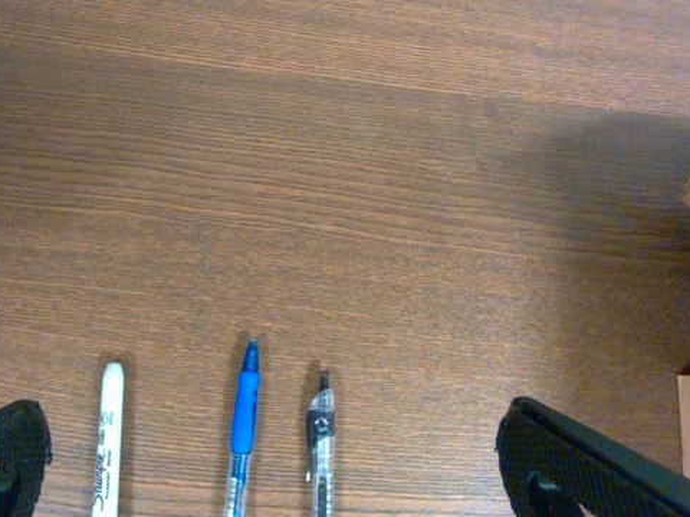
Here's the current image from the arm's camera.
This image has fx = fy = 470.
1. Is the white marker at 112,381 on the left or right of the gripper as seen in the photo? Answer in JSON.
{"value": "left"}
2. Is the blue pen at 249,378 on the left or right of the gripper as seen in the photo? Answer in JSON.
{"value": "left"}
3. what depth is the white marker at 112,381 at
Measure in m. Answer in JSON.
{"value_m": 0.245}
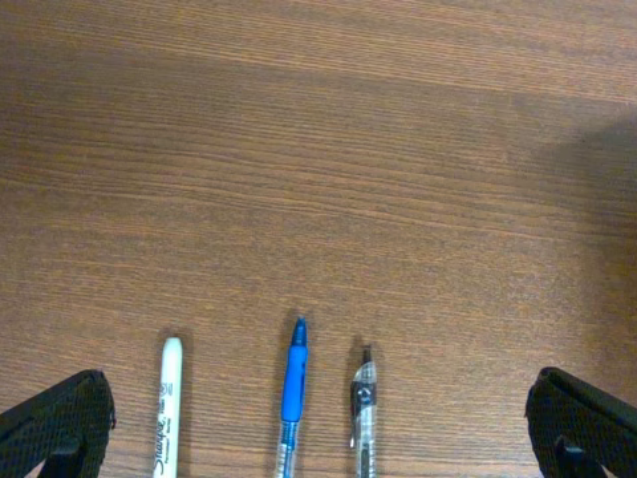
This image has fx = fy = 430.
4. Is the white marker at 171,356 on the left or right of the gripper as seen in the photo? Answer in JSON.
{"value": "left"}
5. Is the blue pen at 297,351 on the left or right of the gripper as seen in the photo? Answer in JSON.
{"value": "left"}
6. what depth is the blue pen at 297,351 at
Measure in m. Answer in JSON.
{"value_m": 0.246}
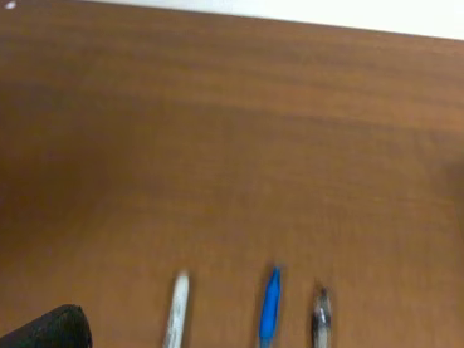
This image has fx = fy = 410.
7. Is the blue pen at 272,307 on the left or right of the gripper as seen in the photo? Answer in JSON.
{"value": "left"}
8. what depth is the blue pen at 272,307 at
Measure in m. Answer in JSON.
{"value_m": 0.311}
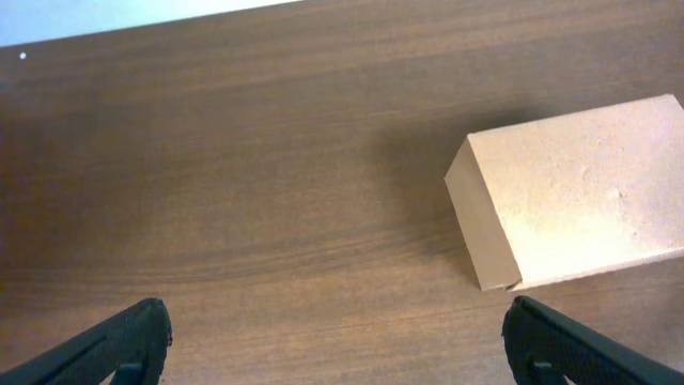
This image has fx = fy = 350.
9. Is the box at 566,182 on the left or right of the gripper as seen in the photo? Answer in JSON.
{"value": "right"}
10. what depth is the box at 566,182 at
Measure in m. Answer in JSON.
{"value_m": 0.291}
